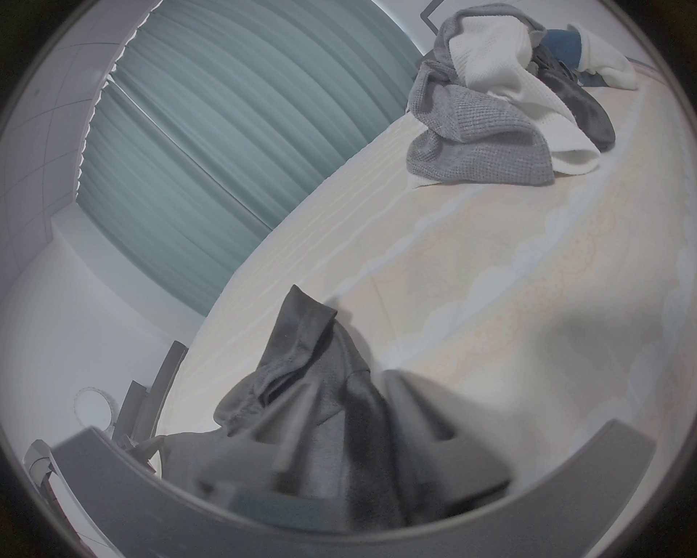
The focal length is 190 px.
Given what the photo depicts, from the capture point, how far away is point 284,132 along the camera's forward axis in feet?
3.402

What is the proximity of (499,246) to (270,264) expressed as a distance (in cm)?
47.9

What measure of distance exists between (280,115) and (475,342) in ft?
4.971

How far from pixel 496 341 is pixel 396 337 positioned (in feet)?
0.166

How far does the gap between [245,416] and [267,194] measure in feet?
4.846

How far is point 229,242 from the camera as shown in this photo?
1.482 meters

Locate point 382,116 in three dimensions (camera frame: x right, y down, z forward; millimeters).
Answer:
(232, -1099, 1014)

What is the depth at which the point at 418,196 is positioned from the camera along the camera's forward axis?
175 mm

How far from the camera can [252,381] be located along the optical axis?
138 millimetres

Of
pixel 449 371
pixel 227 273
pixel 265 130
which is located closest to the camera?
pixel 449 371

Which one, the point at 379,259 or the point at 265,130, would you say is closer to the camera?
the point at 379,259

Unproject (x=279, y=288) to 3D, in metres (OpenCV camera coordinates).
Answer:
(-0.110, 0.014, 0.291)

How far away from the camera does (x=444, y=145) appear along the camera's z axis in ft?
0.489

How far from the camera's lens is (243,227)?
1411mm

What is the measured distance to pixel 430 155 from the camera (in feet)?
0.528

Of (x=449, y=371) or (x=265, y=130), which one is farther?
(x=265, y=130)

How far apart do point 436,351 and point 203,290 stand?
94.15 inches

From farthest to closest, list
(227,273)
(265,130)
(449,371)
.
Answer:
(227,273) → (265,130) → (449,371)

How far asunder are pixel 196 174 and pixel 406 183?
1.679 meters

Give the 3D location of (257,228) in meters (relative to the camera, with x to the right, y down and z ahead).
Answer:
(-0.750, -0.418, 1.433)

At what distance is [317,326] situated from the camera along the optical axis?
14.3 centimetres

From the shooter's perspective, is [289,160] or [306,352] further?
[289,160]

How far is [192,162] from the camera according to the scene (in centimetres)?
103.0
